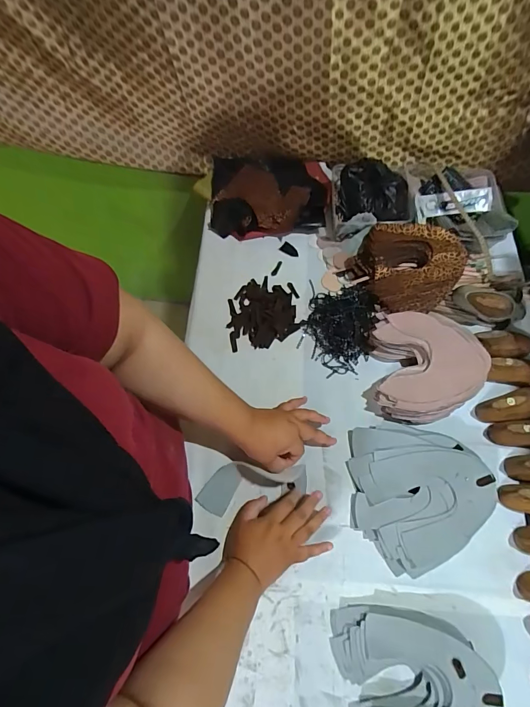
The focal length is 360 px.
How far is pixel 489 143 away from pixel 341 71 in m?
0.370

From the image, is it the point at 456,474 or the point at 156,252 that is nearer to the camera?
the point at 456,474

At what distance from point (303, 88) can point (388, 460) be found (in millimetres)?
720

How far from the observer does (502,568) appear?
1.846ft

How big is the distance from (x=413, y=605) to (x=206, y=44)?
101.3 centimetres

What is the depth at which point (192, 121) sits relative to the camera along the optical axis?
84.1cm

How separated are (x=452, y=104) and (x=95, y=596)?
95.7 centimetres

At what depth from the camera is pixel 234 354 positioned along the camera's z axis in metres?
0.693

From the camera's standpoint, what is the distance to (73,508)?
0.232 metres

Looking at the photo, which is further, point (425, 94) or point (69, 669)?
point (425, 94)

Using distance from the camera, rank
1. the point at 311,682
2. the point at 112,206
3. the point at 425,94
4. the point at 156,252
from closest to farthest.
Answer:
the point at 311,682 < the point at 425,94 < the point at 112,206 < the point at 156,252

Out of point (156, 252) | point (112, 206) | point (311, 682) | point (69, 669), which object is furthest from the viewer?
point (156, 252)

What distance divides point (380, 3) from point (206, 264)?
52.5 cm

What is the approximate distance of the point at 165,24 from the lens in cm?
65.1

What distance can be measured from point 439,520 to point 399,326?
1.054 feet

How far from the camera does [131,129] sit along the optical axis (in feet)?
2.938

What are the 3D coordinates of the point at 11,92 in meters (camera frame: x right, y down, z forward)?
(-0.583, -0.599, 0.838)

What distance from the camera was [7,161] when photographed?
1097mm

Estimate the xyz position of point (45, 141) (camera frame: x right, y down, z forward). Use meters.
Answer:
(-0.554, -0.535, 0.922)

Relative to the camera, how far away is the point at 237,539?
0.534 meters

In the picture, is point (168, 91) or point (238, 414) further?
point (168, 91)

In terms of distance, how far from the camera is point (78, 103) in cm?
85.7

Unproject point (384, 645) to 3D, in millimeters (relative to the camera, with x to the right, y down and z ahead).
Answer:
(164, 402, 503)
